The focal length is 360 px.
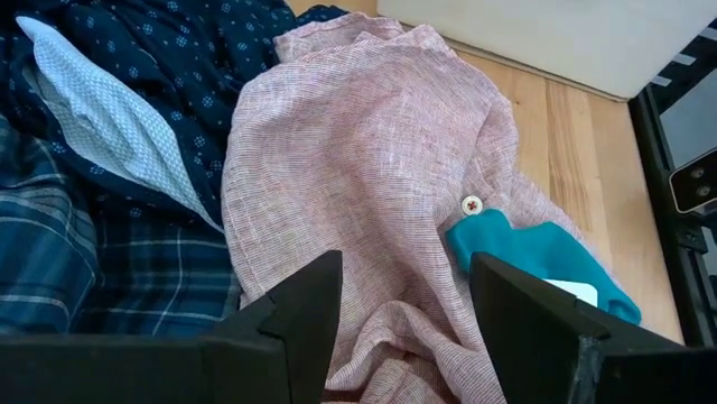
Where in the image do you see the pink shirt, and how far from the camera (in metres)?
[370, 157], 0.188 metres

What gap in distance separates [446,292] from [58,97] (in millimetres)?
192

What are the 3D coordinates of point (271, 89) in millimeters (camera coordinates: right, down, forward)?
(-45, -58, 180)

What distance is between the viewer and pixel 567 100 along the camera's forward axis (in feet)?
1.188

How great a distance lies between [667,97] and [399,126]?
27.09 inches

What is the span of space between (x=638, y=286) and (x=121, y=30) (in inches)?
13.90

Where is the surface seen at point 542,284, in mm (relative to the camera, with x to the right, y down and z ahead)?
(40, 17, 80)

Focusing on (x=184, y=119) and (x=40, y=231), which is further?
(x=184, y=119)

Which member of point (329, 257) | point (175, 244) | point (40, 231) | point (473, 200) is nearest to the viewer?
point (329, 257)

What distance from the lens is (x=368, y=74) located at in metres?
0.214

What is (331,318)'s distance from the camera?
9.0 cm

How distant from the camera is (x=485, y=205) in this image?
231 mm

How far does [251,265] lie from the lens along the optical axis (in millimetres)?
156

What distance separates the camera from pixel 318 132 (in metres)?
0.195

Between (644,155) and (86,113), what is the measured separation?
1.409 ft

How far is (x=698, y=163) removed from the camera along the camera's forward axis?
0.927ft

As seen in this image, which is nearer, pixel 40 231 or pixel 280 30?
pixel 40 231

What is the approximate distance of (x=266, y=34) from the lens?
8.91 inches
